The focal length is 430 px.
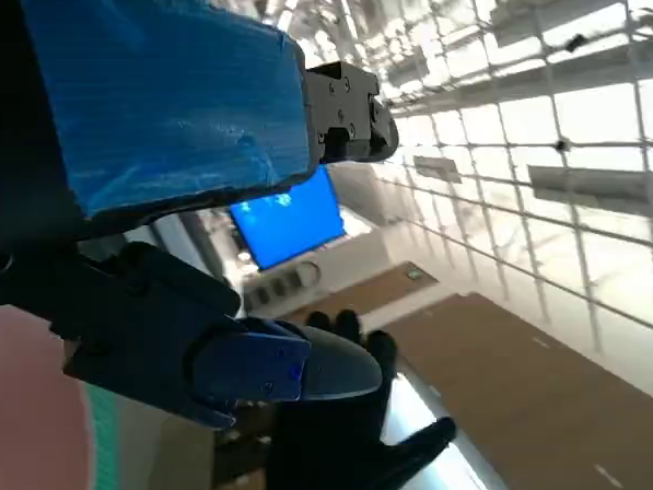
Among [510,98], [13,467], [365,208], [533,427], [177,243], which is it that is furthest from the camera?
[365,208]

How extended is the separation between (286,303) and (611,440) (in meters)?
2.914

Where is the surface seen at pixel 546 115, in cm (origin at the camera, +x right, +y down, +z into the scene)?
(155.0, -91.4, 306.0)

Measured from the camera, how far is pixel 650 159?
248.7 cm

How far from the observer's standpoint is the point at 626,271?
2921mm

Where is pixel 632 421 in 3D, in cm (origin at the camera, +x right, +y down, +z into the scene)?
(170.7, 98.6, 238.5)

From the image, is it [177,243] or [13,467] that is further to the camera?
[177,243]

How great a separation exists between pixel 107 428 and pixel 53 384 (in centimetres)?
23.6

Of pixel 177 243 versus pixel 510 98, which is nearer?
pixel 177 243

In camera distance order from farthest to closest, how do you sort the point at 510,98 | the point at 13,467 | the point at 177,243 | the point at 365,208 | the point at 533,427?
the point at 365,208, the point at 510,98, the point at 533,427, the point at 177,243, the point at 13,467

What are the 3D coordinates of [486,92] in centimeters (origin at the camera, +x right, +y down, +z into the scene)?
(128.8, -123.1, 350.1)

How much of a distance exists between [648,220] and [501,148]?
126.5 cm

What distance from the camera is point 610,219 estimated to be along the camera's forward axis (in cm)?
289.5

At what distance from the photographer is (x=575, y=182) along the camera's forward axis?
3044mm

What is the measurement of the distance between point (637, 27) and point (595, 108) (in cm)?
51.7

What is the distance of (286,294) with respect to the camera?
440.4 centimetres

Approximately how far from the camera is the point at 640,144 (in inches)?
98.25

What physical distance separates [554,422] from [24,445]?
282.7 centimetres

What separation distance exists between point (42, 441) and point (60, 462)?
1.8cm

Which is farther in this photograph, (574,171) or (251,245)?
(574,171)

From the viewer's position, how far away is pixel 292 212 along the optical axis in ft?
4.403

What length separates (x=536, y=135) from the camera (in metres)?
3.216

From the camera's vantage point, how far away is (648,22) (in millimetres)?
2190
